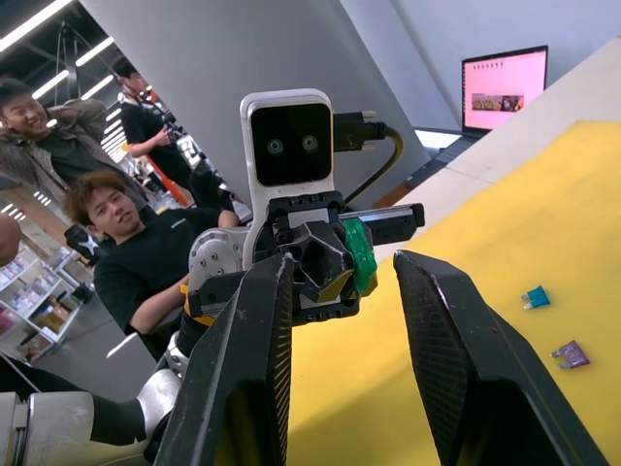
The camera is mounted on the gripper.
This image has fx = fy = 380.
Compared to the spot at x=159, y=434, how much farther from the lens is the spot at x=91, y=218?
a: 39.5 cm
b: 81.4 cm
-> b: 81.4 cm
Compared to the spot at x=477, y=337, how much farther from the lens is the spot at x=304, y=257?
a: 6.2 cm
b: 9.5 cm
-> b: 9.5 cm
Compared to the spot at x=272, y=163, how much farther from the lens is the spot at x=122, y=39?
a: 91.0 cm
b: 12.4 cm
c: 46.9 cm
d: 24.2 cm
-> a: 91.0 cm
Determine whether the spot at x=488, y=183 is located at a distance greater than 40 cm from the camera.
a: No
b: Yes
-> b: Yes
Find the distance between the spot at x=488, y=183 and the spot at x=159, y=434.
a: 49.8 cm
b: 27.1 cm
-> a: 49.8 cm
